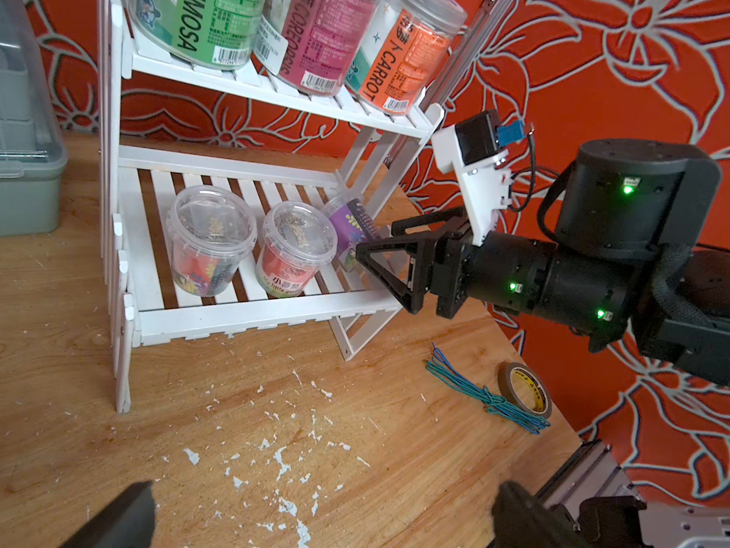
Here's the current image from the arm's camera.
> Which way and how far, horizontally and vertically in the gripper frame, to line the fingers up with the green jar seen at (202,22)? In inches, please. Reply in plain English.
In the tool frame, pointing the fingers straight at the green jar seen at (202,22) calls for a shift of 2.9 in to the left and 5.1 in up.
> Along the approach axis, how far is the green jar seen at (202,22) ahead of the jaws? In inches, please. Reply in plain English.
For the fingertips to be even with the green jar seen at (202,22), the arm must advance 8.1 in.
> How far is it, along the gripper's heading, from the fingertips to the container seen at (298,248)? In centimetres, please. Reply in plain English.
Depth-wise, along the approach, the container seen at (298,248) lies in front of the fingers by 23.7 cm.
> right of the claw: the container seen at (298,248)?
No
